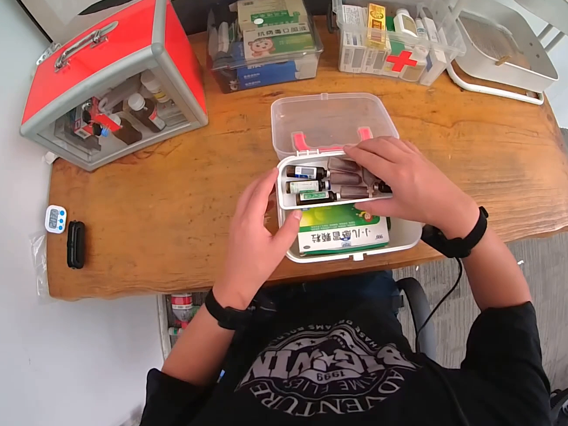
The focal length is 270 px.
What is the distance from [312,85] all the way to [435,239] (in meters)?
0.400

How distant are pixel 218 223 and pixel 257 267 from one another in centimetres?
18.3

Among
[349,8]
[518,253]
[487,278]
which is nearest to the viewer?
[487,278]

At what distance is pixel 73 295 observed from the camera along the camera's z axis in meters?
0.492

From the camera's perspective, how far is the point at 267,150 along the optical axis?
514mm

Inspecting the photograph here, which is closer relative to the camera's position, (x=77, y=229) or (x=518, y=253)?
(x=77, y=229)

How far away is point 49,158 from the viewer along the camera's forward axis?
53.1cm

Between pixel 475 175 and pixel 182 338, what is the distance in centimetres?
65.3

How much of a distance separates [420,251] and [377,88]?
0.362 meters

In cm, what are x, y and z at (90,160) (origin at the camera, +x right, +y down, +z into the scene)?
(-48.1, -12.6, 52.8)

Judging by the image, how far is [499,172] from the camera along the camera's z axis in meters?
0.481

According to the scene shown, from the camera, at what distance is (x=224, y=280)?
354mm

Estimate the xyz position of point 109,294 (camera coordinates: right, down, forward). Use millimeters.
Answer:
(-386, 184, 482)

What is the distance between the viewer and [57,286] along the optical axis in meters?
0.492

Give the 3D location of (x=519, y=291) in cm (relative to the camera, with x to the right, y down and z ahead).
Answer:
(33.9, 11.8, 26.0)

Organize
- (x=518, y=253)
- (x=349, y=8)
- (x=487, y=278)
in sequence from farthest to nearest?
(x=518, y=253)
(x=349, y=8)
(x=487, y=278)

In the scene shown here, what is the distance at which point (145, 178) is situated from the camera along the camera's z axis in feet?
1.706

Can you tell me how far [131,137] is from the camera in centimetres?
50.4

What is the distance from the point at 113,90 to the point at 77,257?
38.9cm

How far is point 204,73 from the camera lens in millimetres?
542

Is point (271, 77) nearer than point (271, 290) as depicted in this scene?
Yes

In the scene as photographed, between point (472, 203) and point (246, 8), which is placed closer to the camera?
point (472, 203)

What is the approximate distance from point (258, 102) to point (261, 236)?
32.2 cm
